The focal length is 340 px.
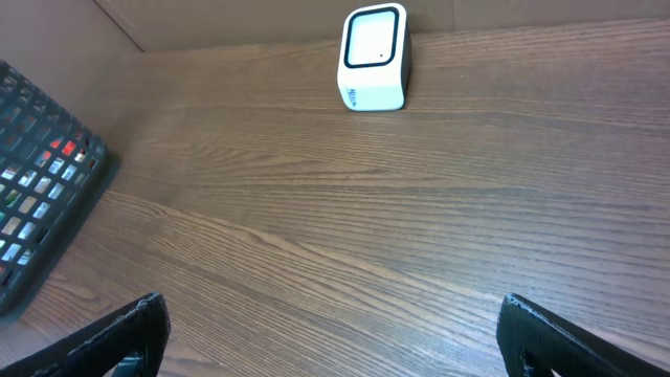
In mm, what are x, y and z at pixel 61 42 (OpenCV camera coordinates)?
(-677, -361, 841)

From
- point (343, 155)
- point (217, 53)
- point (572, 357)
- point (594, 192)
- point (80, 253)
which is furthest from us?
point (217, 53)

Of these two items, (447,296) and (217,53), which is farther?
(217,53)

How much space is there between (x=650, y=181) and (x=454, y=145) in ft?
0.615

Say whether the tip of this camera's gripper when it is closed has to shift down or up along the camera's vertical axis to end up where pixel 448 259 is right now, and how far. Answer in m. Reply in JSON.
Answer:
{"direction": "down", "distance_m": 0.041}

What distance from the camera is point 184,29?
0.780 m

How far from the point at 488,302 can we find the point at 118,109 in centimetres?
84.9

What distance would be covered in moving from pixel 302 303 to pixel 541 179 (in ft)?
0.975

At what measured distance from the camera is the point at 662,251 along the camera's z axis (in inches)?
11.58

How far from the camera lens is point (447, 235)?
0.369 meters

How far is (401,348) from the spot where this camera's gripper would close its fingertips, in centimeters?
27.6

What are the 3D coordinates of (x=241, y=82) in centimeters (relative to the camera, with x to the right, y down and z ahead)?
(-17.5, -20.3, 65.6)

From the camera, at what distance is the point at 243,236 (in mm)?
470

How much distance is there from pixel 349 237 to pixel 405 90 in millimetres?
233

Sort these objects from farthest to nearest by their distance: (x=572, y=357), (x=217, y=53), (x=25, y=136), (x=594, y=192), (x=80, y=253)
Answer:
(x=217, y=53), (x=80, y=253), (x=25, y=136), (x=594, y=192), (x=572, y=357)

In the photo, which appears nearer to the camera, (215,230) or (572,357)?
(572,357)

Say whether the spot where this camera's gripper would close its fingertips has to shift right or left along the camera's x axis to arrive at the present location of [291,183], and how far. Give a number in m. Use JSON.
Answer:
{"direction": "left", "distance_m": 0.057}

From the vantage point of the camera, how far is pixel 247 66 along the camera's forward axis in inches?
26.59

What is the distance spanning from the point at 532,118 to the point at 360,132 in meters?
0.214

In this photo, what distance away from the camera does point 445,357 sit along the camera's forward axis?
31.4 centimetres

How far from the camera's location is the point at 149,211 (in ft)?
1.871

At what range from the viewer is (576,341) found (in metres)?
0.066

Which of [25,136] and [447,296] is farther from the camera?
[25,136]

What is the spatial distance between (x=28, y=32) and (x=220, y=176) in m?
0.675

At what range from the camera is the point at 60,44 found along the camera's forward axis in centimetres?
84.2

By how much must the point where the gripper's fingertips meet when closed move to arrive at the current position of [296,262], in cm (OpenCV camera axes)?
(-4.3, 5.8, 32.5)

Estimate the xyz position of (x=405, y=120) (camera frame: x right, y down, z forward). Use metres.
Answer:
(0.101, -0.090, 0.466)
